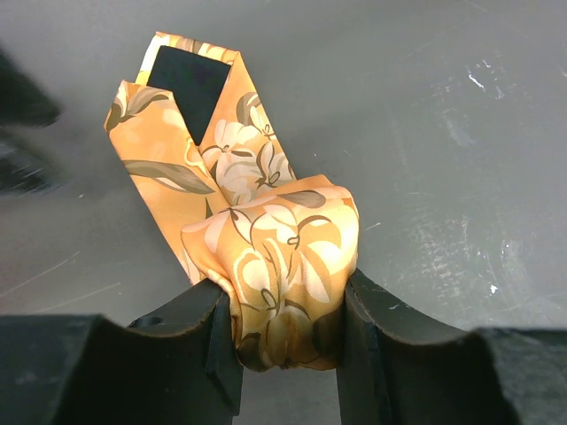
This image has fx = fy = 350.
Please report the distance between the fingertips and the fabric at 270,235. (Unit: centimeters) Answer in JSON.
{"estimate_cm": 5.9}
